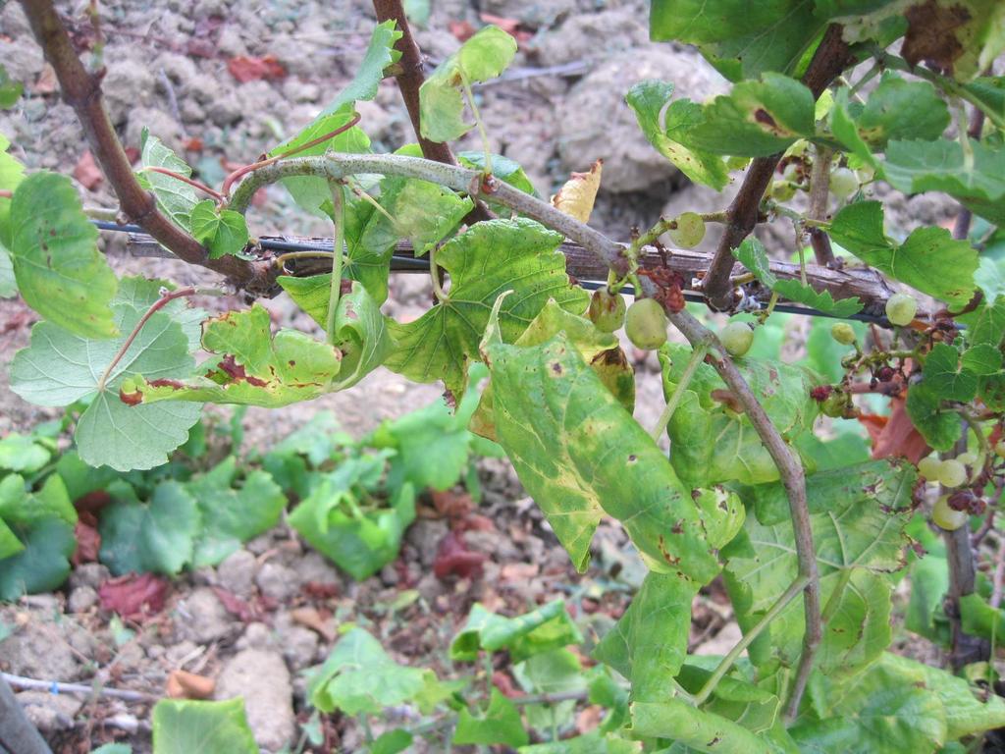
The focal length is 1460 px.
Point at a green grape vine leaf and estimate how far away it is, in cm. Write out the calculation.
Location: (597, 461)
Endpoints: (483, 349), (714, 574)
Apparent span = sqrt((714 - 483)**2 + (574 - 349)**2) = 322 px
True span ~ 10.2 cm
Distance = focal length * true span / apparent span = 1460 * 10.2 / 322 = 46.2 cm
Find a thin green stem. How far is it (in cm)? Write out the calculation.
Location: (337, 257)
Endpoints: (333, 344), (339, 183)
Apparent span = sqrt((339 - 333)**2 + (344 - 183)**2) = 161 px
True span ~ 5.6 cm
Distance = focal length * true span / apparent span = 1460 * 5.6 / 161 = 50.8 cm
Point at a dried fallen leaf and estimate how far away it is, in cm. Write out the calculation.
Location: (133, 595)
Endpoints: (99, 597), (167, 593)
Apparent span = sqrt((167 - 99)**2 + (597 - 593)**2) = 68 px
True span ~ 4.2 cm
Distance = focal length * true span / apparent span = 1460 * 4.2 / 68 = 90.2 cm
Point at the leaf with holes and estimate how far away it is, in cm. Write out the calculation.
Location: (477, 294)
Endpoints: (399, 372), (557, 234)
Apparent span = sqrt((557 - 399)**2 + (372 - 234)**2) = 210 px
True span ~ 7.7 cm
Distance = focal length * true span / apparent span = 1460 * 7.7 / 210 = 53.5 cm
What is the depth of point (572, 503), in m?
0.48
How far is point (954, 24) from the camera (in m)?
0.43
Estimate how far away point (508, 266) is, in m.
0.53
